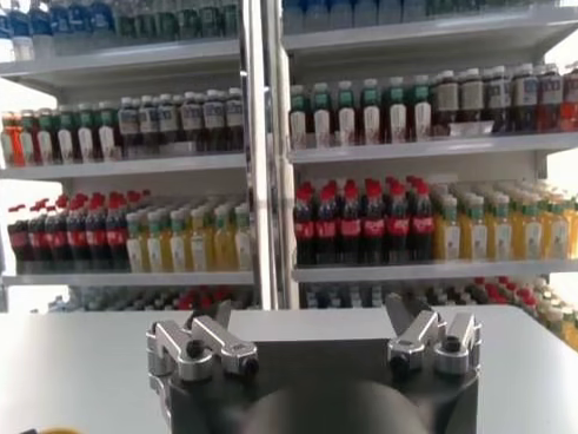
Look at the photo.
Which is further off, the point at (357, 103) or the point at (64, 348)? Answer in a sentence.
The farther one is the point at (357, 103).
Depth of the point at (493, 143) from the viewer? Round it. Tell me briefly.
Close to 43 in.
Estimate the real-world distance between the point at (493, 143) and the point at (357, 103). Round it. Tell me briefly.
Roughly 16 in in a straight line.
